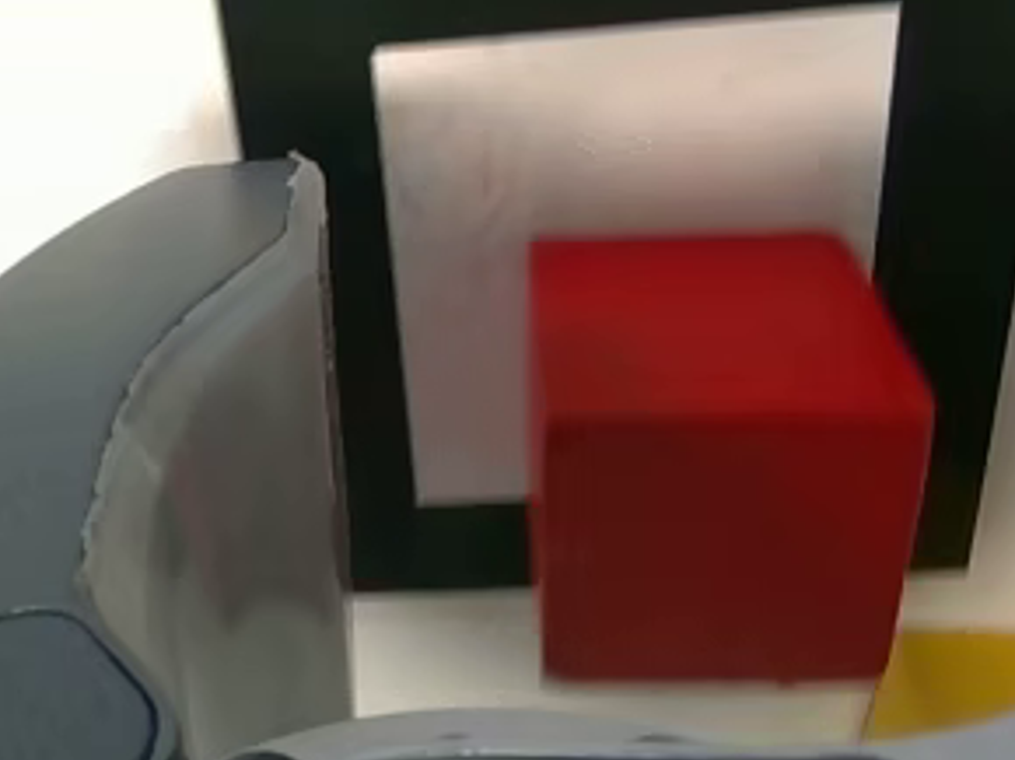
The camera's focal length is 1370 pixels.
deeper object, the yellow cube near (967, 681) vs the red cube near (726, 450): yellow cube
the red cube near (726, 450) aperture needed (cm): 4
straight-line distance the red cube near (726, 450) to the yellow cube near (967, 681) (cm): 9
